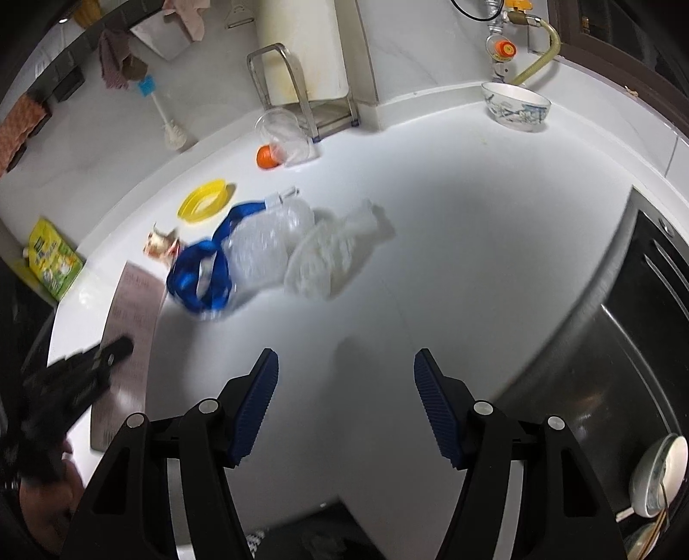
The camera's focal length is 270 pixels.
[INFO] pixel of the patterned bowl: (516,106)
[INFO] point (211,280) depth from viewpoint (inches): 7.8
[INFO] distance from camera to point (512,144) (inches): 10.5
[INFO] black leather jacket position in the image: Can't see any black leather jacket
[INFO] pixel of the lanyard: (202,275)
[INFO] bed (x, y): No bed in view
